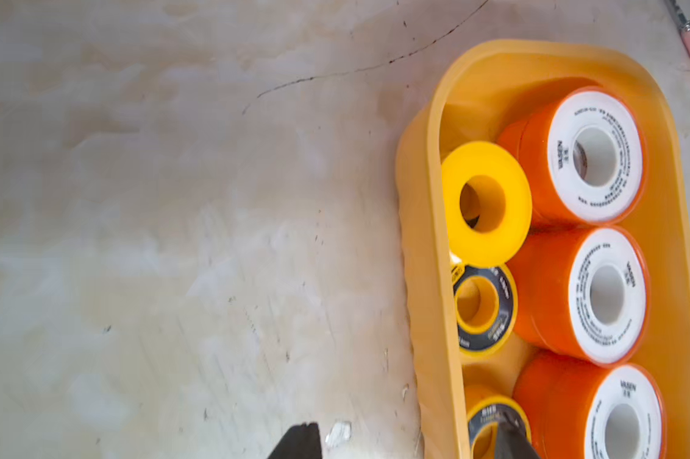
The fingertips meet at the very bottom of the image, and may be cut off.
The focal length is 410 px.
> To grab the yellow roll seen at [486, 202], do I steer left or right?
A. right B. left
A. right
> How far laterally do the gripper fingers have to travel to be aligned with the pink-handled spoon seen at [685, 19]?
A. left by 239mm B. right by 239mm
B. right by 239mm
> how far do the fingers have to go forward to get to the pink-handled spoon seen at [685, 19]
A. 214mm B. 449mm C. 310mm
C. 310mm
> How far ahead, along the approach direction, is the yellow roll seen at [486, 202] from the gripper fingers?
A. 131mm B. 47mm C. 28mm D. 79mm
A. 131mm
